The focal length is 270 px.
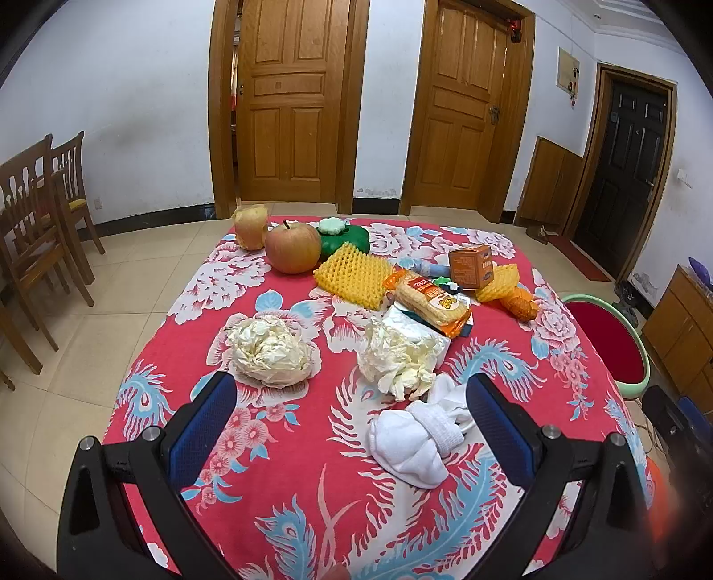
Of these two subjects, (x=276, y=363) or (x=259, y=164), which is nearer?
(x=276, y=363)

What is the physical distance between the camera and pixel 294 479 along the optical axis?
156 mm

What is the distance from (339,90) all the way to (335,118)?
209 millimetres

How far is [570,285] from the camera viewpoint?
146.9 cm

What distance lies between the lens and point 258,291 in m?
0.316

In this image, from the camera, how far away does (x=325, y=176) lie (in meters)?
1.910

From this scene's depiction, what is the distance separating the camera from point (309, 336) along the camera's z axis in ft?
0.876

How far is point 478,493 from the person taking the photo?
0.148 meters

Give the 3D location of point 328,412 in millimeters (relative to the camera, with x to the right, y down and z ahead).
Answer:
(-20, 92, 203)

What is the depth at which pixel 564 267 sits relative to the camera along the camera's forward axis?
65.52 inches

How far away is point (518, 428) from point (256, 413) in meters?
0.188

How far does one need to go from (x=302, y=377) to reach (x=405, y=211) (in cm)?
195.9

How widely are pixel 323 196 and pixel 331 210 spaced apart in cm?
17.6

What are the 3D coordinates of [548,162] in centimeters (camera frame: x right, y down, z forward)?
(174.0, -118.3, 177.2)

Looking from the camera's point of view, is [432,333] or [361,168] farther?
[361,168]

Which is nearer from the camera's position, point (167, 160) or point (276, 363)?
point (276, 363)

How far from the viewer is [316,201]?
2.035 meters

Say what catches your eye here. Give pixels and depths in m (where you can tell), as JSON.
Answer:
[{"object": "small orange box", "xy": [471, 267], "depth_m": 0.316}, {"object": "orange snack wrapper", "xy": [431, 300], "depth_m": 0.256}, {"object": "red flowered tablecloth", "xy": [312, 469], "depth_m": 0.164}, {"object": "yellow foam net", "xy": [355, 274]}, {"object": "green lidded container", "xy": [346, 236], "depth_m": 0.385}, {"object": "cut apple", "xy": [250, 226], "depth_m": 0.354}]
